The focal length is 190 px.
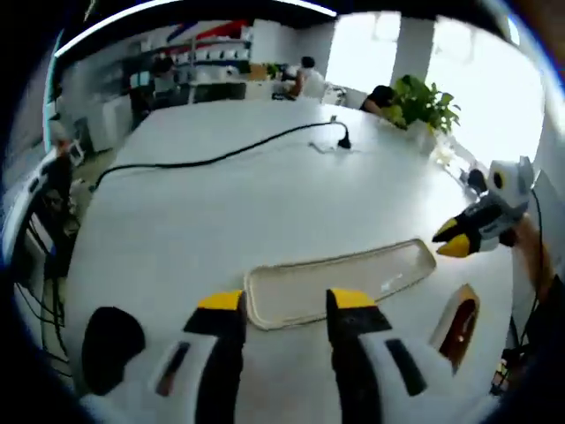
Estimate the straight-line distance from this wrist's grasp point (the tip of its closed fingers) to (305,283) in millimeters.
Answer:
39

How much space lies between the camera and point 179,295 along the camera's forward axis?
0.404 ft

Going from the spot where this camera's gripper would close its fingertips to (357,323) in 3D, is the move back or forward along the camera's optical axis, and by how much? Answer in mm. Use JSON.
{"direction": "back", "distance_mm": 53}

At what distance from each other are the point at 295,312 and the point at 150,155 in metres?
0.37

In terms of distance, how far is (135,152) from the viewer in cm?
28.3

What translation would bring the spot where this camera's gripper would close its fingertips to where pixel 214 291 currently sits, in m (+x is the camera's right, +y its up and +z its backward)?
(-0.058, -0.018, -0.010)

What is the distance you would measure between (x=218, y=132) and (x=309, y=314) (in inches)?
15.94

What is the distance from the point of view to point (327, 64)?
9.470 ft

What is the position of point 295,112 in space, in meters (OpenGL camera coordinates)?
(0.029, 0.367, -0.635)

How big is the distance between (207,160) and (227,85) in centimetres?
285.1

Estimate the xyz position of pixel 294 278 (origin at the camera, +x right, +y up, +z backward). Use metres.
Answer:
(0.006, -0.062, -0.158)

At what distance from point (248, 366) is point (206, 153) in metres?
0.32

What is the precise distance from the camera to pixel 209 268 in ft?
0.49

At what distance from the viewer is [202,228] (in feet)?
0.59

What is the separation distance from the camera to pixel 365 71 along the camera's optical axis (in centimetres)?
227.2

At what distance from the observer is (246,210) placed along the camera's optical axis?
213mm

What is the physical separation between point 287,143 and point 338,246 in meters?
0.27

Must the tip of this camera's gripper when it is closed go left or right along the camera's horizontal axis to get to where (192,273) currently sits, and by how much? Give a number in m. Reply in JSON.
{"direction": "left", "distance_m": 0.082}

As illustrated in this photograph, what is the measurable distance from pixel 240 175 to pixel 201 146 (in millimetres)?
138

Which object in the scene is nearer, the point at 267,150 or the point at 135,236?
the point at 135,236

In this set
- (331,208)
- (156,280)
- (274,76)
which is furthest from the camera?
(274,76)

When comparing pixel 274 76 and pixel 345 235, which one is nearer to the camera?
pixel 345 235

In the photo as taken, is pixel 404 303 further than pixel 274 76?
No

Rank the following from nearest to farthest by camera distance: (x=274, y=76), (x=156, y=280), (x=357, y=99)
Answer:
(x=156, y=280)
(x=357, y=99)
(x=274, y=76)

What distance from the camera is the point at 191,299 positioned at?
12.3 cm

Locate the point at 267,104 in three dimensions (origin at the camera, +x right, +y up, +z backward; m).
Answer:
(-0.088, 0.448, -0.700)

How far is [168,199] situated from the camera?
0.20 meters
